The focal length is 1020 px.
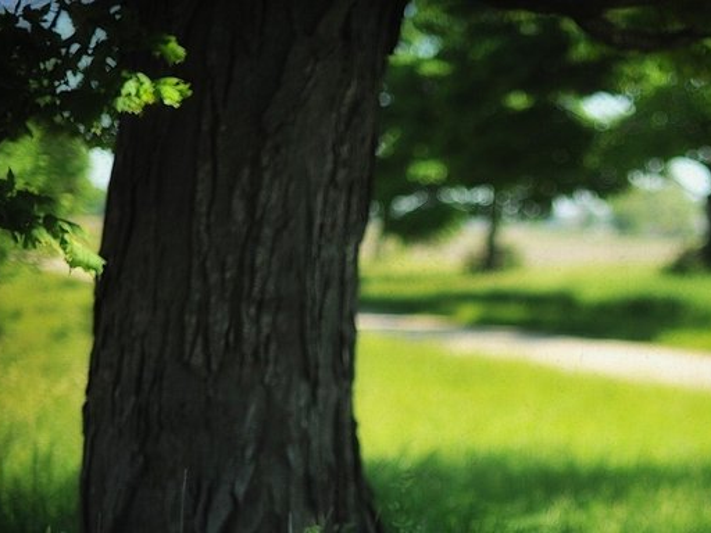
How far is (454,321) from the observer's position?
1997 centimetres

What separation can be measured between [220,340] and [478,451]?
13.1 ft

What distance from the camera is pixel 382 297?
26.1 m

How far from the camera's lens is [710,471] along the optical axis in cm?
666

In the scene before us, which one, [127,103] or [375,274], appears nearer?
[127,103]

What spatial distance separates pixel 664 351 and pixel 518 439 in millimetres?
7063

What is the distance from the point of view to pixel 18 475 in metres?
5.29

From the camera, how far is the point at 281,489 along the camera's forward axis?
12.4ft

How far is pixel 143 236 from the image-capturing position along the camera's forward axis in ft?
12.1

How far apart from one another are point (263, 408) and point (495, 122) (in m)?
12.5

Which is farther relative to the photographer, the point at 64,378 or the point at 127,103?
the point at 64,378

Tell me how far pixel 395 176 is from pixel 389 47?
1818 cm

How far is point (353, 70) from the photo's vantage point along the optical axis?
147 inches

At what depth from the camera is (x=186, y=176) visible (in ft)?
11.9

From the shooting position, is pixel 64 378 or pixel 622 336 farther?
pixel 622 336

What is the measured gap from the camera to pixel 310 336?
3.78 meters

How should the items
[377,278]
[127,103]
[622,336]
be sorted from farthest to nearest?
[377,278], [622,336], [127,103]

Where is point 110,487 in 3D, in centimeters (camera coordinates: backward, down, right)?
(-381, 83, -92)

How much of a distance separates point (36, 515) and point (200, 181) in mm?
1901

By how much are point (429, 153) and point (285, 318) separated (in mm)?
14434

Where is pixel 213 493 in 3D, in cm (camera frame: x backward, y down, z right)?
(-373, 83, -52)

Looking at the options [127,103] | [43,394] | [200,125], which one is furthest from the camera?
[43,394]

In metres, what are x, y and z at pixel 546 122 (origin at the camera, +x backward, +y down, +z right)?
(-16.24, -2.29, 3.05)
